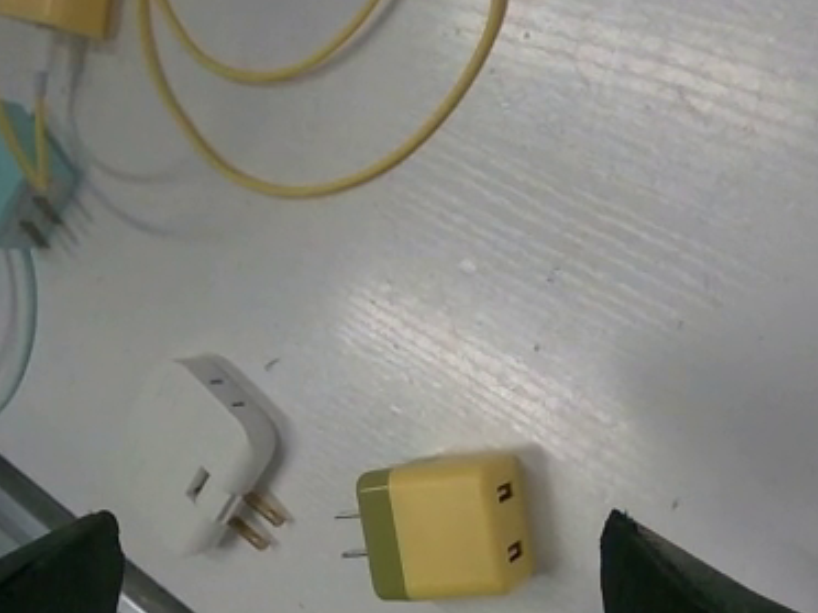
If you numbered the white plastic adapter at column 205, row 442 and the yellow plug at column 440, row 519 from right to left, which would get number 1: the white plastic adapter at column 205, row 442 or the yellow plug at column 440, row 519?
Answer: the yellow plug
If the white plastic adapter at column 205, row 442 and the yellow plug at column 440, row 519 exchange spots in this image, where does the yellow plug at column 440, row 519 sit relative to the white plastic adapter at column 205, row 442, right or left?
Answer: left
